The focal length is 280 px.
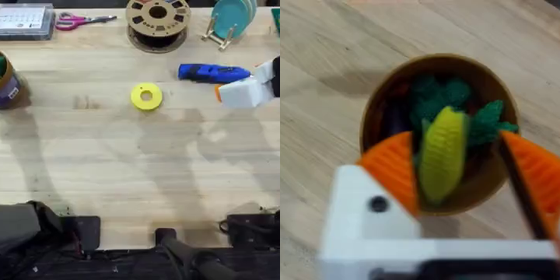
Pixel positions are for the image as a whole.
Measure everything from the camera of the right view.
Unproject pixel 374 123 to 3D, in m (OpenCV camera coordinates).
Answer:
(-0.048, -0.018, 0.297)

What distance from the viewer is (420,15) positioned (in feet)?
1.156

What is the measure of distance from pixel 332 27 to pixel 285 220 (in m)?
0.241

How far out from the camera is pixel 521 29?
14.48 inches

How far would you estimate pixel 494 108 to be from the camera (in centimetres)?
25.6

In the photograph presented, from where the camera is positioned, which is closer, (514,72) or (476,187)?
(476,187)

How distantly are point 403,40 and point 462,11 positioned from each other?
0.081m

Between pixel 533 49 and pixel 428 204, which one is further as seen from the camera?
pixel 533 49

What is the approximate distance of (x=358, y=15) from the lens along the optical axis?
342mm

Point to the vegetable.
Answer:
[444, 151]

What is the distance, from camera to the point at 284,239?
0.319m

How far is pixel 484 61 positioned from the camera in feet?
1.184

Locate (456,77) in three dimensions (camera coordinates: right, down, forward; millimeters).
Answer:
(35, -62, 290)

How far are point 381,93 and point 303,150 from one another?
133 mm

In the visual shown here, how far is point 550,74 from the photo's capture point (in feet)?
1.215

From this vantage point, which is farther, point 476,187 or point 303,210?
point 303,210

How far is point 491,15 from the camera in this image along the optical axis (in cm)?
36.3

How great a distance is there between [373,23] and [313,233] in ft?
0.868
